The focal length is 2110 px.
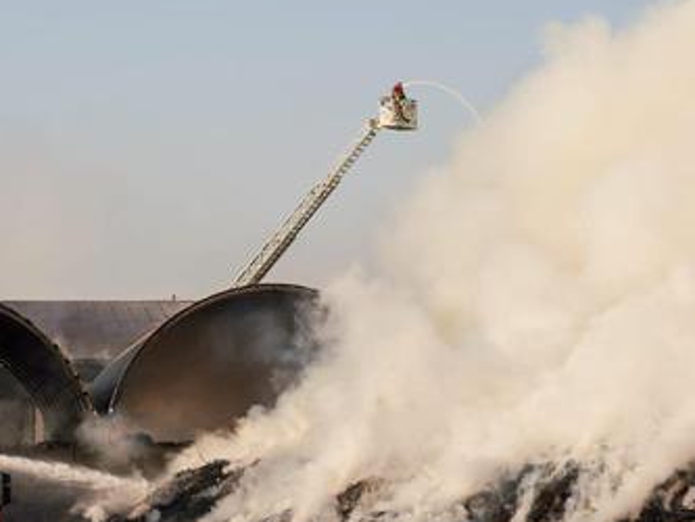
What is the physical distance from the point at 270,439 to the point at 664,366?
14.3 meters

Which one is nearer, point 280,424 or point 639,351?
point 639,351

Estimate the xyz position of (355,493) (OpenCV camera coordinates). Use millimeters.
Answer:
(185, 5176, 46890)

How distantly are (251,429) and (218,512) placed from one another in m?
6.10

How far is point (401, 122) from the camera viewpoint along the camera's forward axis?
7391 centimetres

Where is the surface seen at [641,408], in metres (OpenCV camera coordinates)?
(5.99, 2.99, 42.77)

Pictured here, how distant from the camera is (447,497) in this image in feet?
146

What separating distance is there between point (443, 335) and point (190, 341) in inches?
627

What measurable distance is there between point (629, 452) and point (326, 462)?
345 inches

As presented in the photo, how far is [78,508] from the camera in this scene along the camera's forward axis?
53.6 meters

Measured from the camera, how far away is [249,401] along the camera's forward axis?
67.8 m

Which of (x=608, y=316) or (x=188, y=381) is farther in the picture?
(x=188, y=381)

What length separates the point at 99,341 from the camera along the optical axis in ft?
261

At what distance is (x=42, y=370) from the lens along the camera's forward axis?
217 feet

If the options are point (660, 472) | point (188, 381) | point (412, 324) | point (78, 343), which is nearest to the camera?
point (660, 472)

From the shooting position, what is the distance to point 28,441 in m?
73.5

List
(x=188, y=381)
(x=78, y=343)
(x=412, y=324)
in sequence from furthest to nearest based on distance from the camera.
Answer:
(x=78, y=343)
(x=188, y=381)
(x=412, y=324)

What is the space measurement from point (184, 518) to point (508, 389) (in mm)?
8847

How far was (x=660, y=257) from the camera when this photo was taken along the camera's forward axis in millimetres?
47518

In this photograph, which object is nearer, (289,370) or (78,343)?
(289,370)

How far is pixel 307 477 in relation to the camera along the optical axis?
48.4 metres

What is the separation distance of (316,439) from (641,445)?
407 inches

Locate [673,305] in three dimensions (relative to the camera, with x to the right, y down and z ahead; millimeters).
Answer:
(6853, 943, 44251)
